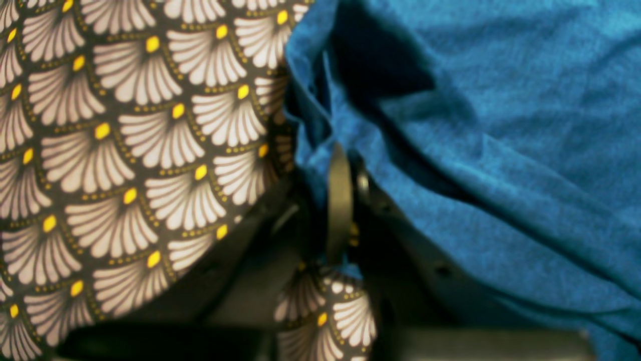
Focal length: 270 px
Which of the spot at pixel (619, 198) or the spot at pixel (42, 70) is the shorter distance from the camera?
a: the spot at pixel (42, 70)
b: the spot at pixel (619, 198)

a

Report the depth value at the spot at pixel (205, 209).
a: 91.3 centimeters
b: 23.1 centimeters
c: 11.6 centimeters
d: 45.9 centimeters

c

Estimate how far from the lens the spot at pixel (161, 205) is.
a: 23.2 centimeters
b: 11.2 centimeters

b

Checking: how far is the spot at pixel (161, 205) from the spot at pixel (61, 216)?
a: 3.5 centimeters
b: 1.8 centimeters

a

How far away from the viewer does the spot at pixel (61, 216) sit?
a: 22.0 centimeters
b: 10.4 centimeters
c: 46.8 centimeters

b

